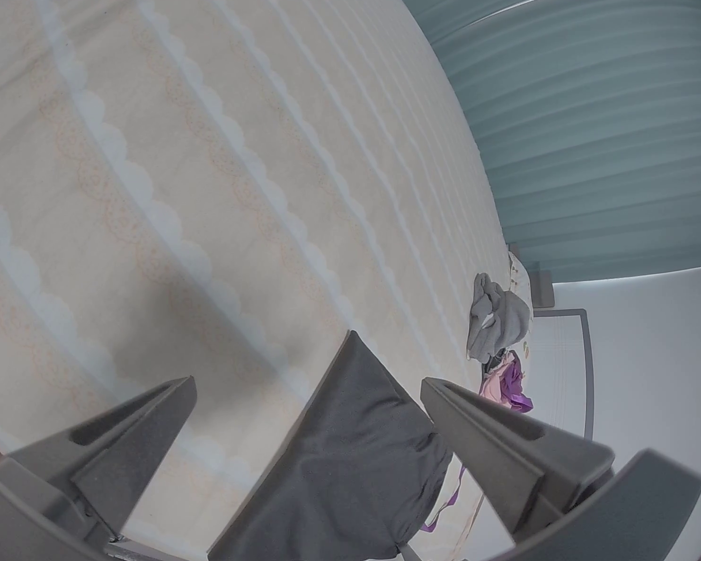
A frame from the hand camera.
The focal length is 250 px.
**Question:** The spot at <417, 191> closer than the spot at <349, 336>?
**Answer:** no

**Question:** Compute the depth of the spot at <484, 76> in camera coordinates. [cm] Number only.
**Answer:** 99.2

**Question:** Say the depth of the spot at <211, 107>. [cm] Number only.
**Answer:** 12.9

**Question:** I wonder if the spot at <373, 308> is further away from the camera than the spot at <104, 172>.
**Answer:** yes

**Question:** From this vantage point, how far off is the spot at <295, 252>, in cm? Number only.
**Answer:** 18.1

